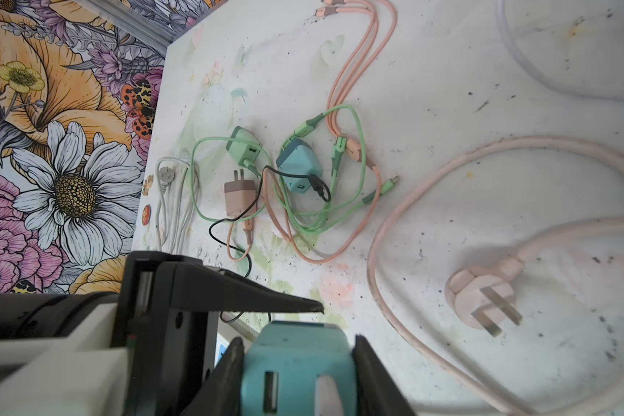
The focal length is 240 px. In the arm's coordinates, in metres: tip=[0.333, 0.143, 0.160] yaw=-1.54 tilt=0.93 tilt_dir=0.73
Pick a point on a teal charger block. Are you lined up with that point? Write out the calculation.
Teal charger block: at (296, 361)
Where the gripper would land, going straight down: (296, 350)
Error right in the image ≈ 0.008 m
Error up in the image ≈ 0.000 m
Image right, in the arm's axes = (cos(yaw), sin(yaw)) = (cos(-1.54), sin(-1.54)) = (0.031, -1.000)
Image up, in the arm's axes = (-sin(yaw), cos(yaw)) = (1.000, 0.031)
Move = error right × image right + error up × image up = 0.008 × (0.031, -1.000) + 0.000 × (1.000, 0.031) = (0.000, -0.008) m
New position = tip + move = (0.333, 0.143) + (0.000, -0.008) = (0.333, 0.135) m
Distance to move = √(0.000² + (-0.008)²) = 0.008 m
Lined up (within 0.02 m)? 0.008 < 0.02, so yes
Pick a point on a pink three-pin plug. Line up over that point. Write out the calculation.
Pink three-pin plug: at (481, 301)
Where the gripper would land, going straight down: (296, 350)
Error right in the image ≈ 0.050 m
Error up in the image ≈ 0.007 m
Image right, in the arm's axes = (cos(yaw), sin(yaw)) = (cos(-1.54), sin(-1.54)) = (0.031, -1.000)
Image up, in the arm's axes = (-sin(yaw), cos(yaw)) = (1.000, 0.031)
Move = error right × image right + error up × image up = 0.050 × (0.031, -1.000) + 0.007 × (1.000, 0.031) = (0.009, -0.050) m
New position = tip + move = (0.333, 0.143) + (0.009, -0.050) = (0.342, 0.093) m
Distance to move = √(0.009² + (-0.050)²) = 0.051 m
Lined up before moving (within 0.02 m)? 0.051 ≥ 0.02, so no
